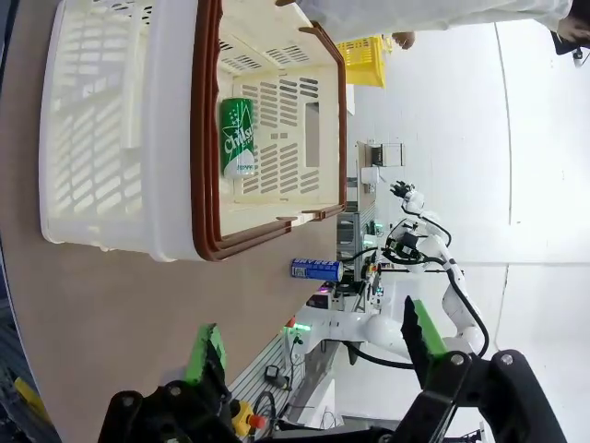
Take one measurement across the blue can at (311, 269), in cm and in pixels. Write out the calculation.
Actual span ≈ 13.7 cm
Endpoints: (291, 267), (343, 272)
Span in pixels = √((343 − 291)² + (272 − 267)²) = 52 px
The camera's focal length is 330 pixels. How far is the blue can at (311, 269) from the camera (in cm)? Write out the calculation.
Depth = focal length × actual span ÷ span in pixels = 330 × 13.7 ÷ 52 = 86.9 cm
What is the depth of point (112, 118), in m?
0.203
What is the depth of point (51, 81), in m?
0.231
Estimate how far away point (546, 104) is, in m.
3.230
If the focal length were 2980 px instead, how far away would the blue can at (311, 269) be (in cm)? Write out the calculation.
Depth = focal length × actual span ÷ span in pixels = 2980 × 13.7 ÷ 52 = 785.1 cm
